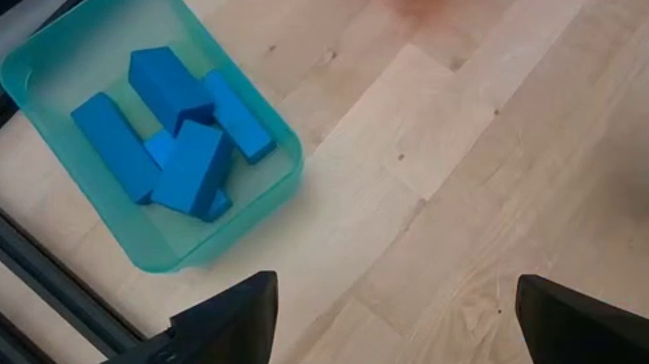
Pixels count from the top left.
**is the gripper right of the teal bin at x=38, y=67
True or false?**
True.

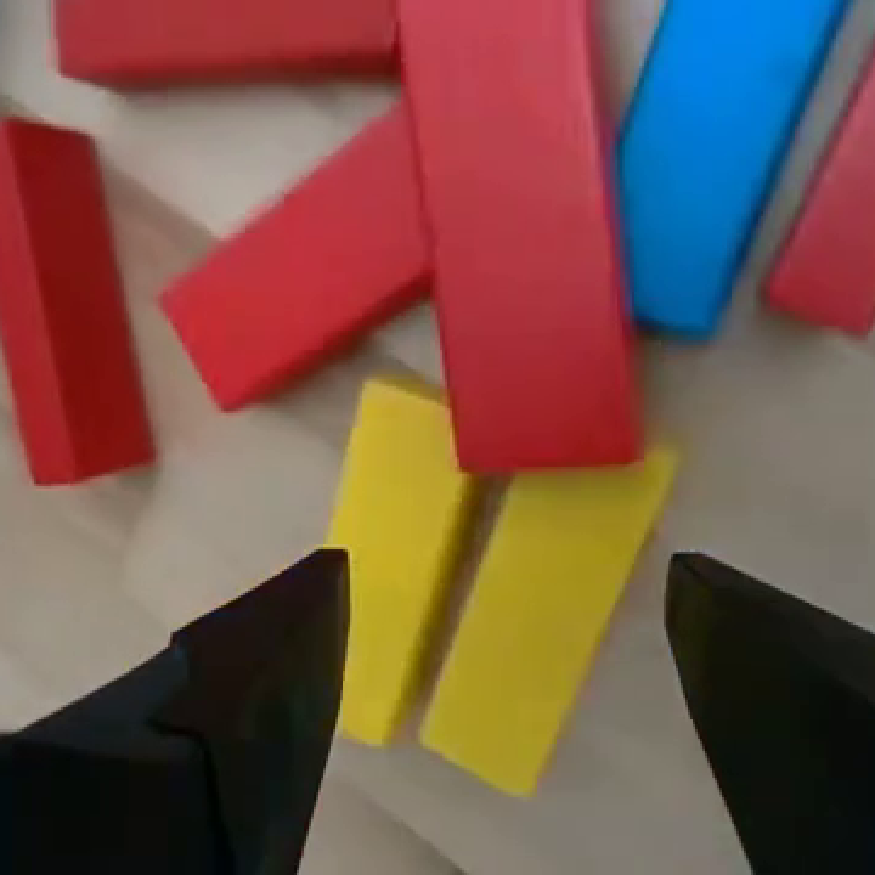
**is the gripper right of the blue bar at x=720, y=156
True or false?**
False.

